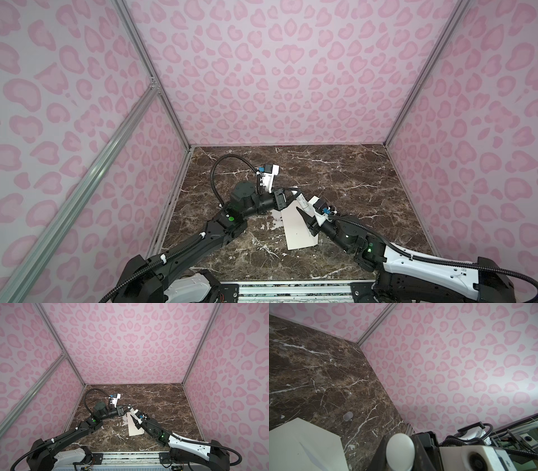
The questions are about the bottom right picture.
> The envelope @ [298, 448]: lateral and vertical shift needed to align the TCP? Use cm. Roughly is fine. Tell me briefly.
That's 25 cm left and 14 cm down.
> if the hand moves 20 cm straight ahead, does it still fall short of the envelope @ [298, 448]
True or false?
False.
